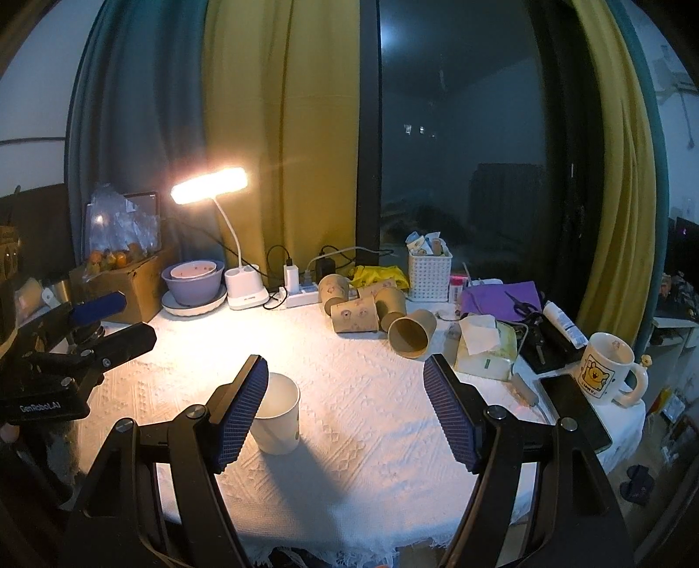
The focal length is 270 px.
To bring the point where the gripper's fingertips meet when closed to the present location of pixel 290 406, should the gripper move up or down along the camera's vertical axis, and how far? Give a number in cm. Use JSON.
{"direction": "down", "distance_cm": 9.9}

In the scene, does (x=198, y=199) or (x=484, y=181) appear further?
(x=484, y=181)

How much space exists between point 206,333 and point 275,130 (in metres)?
0.476

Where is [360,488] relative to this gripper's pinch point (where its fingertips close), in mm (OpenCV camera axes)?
(15, 175, 93)

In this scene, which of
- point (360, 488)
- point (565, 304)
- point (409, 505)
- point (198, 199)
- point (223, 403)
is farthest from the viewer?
point (565, 304)

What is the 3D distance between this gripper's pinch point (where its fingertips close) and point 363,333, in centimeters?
39.5

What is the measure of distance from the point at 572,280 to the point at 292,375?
1082 mm

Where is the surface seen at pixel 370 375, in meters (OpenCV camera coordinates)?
(0.039, 0.140, 0.401)

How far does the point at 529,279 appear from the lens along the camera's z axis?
97.0 centimetres

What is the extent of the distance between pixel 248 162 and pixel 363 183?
0.295 m

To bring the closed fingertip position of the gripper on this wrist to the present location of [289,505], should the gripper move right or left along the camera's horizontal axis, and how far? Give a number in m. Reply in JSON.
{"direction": "left", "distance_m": 0.057}

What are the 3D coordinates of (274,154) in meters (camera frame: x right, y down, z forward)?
(-0.167, -0.307, 0.564)

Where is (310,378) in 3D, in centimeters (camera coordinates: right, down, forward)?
(-5.3, 14.3, 39.6)

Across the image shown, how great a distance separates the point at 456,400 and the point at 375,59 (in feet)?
2.618

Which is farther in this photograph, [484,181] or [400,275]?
[484,181]

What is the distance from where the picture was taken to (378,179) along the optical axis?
669 mm

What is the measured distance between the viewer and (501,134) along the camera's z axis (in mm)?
711

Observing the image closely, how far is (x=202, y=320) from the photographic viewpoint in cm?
53.9

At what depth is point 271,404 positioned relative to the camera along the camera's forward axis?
28.8cm

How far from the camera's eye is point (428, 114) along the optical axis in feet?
2.080

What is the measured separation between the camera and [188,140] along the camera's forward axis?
0.497 metres

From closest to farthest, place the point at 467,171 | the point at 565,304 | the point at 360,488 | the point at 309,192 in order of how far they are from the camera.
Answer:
the point at 360,488 → the point at 309,192 → the point at 467,171 → the point at 565,304

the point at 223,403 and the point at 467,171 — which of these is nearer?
the point at 223,403

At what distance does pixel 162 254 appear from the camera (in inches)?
22.39

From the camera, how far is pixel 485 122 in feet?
2.238

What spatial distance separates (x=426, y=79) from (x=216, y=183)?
652 mm

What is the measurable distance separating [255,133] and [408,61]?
19.63 inches
